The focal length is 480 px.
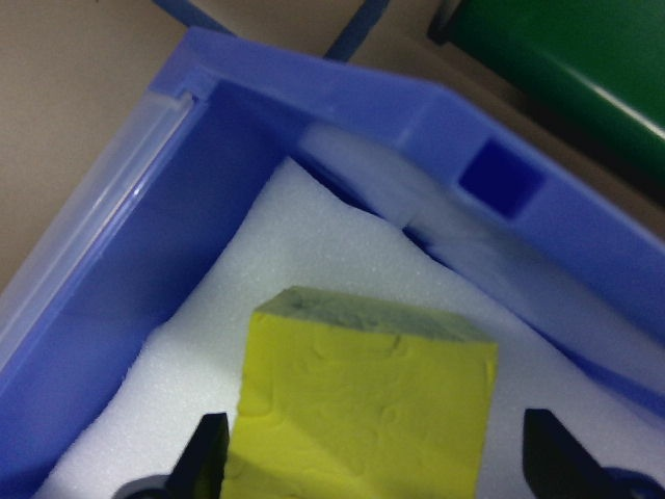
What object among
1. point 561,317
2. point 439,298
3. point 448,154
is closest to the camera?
point 448,154

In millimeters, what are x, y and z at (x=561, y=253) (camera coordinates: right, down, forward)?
(33, 0, 69)

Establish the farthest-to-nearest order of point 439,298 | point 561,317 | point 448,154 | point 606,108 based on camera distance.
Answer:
point 439,298
point 606,108
point 561,317
point 448,154

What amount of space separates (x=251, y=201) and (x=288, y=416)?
0.299 feet

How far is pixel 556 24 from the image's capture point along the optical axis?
0.462ft

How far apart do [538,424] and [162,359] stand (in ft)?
0.441

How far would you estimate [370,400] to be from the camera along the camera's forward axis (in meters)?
0.118

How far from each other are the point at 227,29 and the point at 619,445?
230mm

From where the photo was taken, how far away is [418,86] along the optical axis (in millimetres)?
74

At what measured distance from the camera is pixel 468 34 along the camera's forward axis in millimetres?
146

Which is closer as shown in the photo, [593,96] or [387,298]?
[593,96]

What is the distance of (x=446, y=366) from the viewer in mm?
116

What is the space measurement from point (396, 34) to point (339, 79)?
5.43 inches

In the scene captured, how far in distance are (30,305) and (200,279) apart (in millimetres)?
57

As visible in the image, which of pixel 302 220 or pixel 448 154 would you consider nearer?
pixel 448 154

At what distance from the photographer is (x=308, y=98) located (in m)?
0.094

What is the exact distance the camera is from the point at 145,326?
182 millimetres

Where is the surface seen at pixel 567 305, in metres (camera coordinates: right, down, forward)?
(0.045, 0.011, 0.093)

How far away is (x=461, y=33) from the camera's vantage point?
0.147 metres

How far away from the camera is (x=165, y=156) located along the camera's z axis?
14.9 cm

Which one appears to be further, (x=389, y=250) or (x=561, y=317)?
(x=389, y=250)

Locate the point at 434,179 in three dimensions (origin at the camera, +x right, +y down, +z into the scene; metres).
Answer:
(0.015, -0.011, 0.073)

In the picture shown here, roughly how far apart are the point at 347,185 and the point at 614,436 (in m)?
0.130
